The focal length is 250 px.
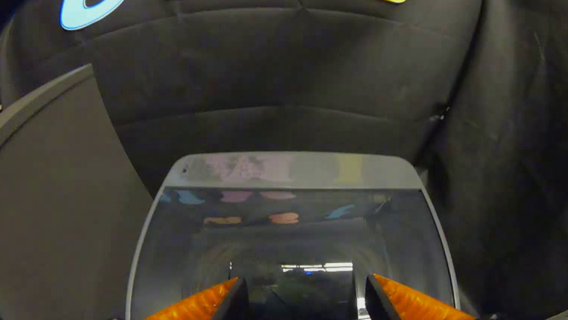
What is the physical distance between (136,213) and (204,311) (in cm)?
25.3

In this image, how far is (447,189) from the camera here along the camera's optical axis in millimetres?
759

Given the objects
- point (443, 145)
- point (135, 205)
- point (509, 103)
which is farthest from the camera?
point (443, 145)

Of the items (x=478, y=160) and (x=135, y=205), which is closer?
(x=135, y=205)

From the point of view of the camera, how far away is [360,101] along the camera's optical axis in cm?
72.1

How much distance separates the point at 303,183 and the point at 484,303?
35.90 inches

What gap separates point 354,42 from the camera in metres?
0.59

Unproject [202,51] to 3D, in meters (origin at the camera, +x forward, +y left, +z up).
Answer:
(0.590, 0.227, 0.344)

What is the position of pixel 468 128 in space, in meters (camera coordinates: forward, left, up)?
(0.638, -0.597, 0.140)

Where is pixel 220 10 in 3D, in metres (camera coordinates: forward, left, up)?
(0.514, 0.174, 0.449)

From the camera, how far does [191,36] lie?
0.56m

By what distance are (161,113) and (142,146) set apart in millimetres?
178

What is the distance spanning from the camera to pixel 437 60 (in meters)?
0.61

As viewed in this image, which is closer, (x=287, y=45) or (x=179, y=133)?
(x=287, y=45)

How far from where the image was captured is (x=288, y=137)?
2.638ft

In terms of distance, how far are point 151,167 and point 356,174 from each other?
79.8 centimetres

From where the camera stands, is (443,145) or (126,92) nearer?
(126,92)

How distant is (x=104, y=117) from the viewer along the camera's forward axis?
23.1 cm

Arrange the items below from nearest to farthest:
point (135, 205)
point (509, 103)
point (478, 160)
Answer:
point (135, 205) < point (509, 103) < point (478, 160)

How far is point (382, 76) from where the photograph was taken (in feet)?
2.17

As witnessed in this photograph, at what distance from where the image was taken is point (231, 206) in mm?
314

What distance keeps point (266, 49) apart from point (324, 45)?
0.508ft

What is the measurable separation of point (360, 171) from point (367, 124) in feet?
1.69
